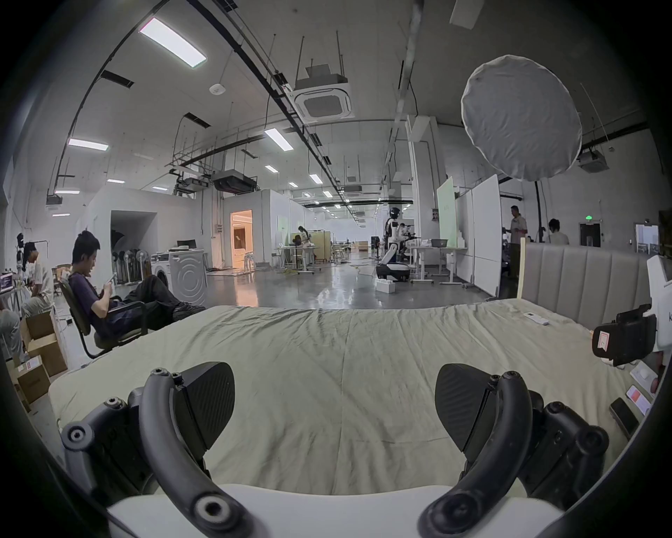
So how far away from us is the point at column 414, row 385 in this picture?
0.417 meters

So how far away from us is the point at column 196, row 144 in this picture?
4.915 meters

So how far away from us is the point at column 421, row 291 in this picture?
3.143 meters

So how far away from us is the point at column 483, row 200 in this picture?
2.451 meters

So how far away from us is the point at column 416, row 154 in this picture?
5.285 meters

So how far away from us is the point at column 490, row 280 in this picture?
2.421 meters

